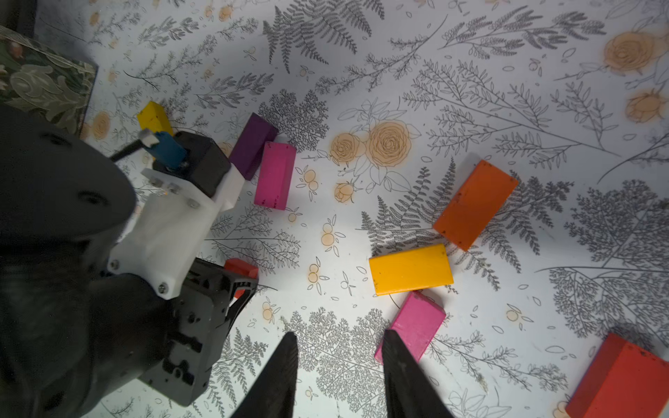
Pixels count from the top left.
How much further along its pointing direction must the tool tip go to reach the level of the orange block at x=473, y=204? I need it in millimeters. Roughly 98 millimeters ahead of the tips.
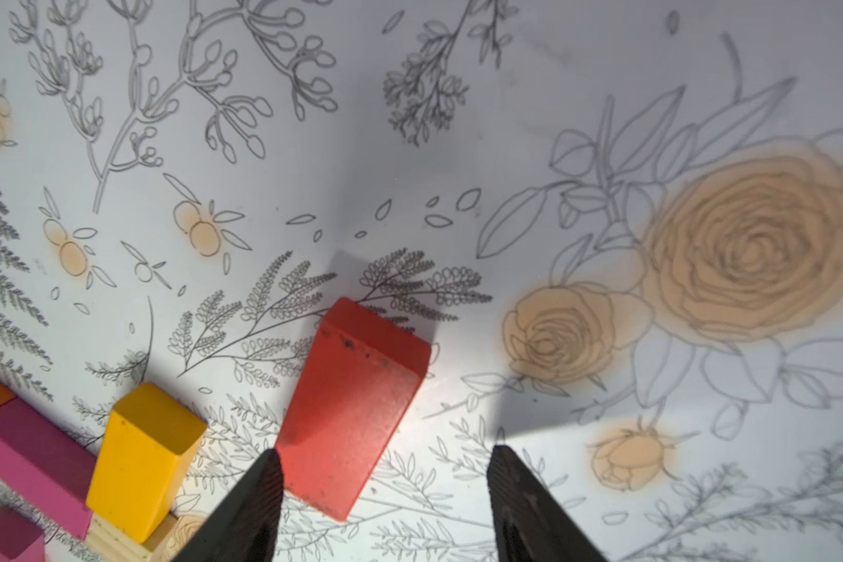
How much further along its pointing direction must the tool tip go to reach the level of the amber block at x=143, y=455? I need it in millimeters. Roughly 18 millimeters ahead of the tips.
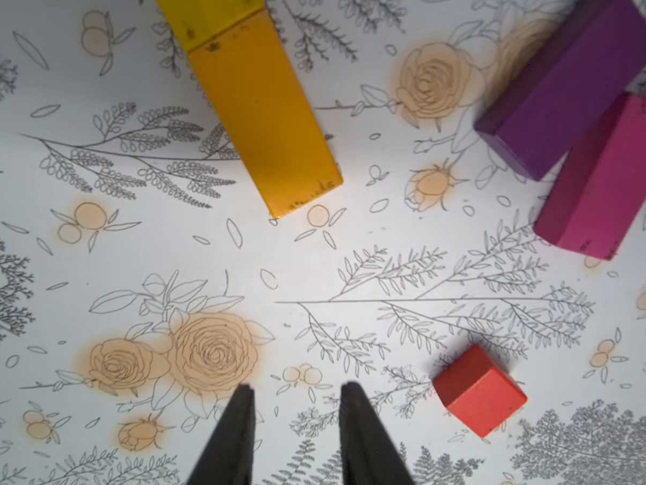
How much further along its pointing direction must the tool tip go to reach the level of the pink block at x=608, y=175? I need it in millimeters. Roughly 65 millimeters ahead of the tips.
